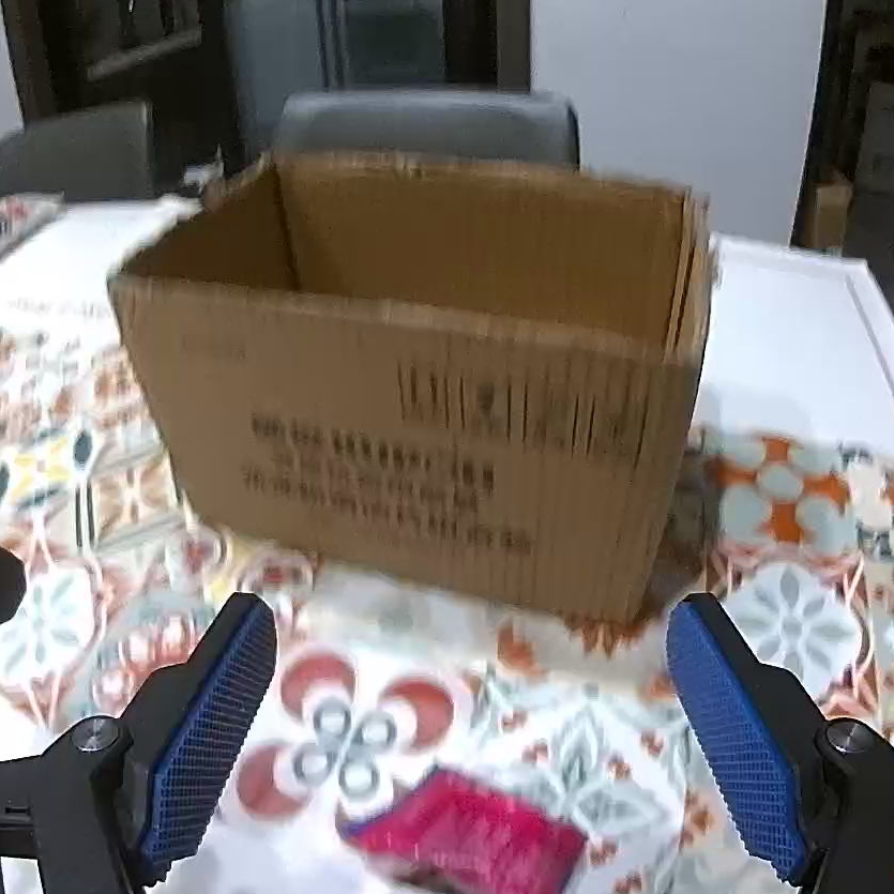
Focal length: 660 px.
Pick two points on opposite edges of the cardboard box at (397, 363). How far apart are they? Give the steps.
True span ≈ 20.2 cm
Opposite edges: (360, 563), (436, 163)
Apparent span = √((436 − 360)² + (563 − 163)²) = 407 px
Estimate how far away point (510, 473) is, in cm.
23.2
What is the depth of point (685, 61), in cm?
113.6
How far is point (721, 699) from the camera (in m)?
0.091
